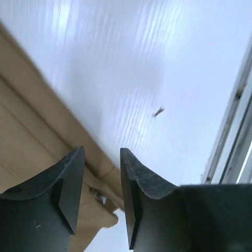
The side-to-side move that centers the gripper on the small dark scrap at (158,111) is 5.5 centimetres right.
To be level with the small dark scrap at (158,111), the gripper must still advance 6.1 centimetres.
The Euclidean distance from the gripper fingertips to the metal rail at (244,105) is 16.8 centimetres.
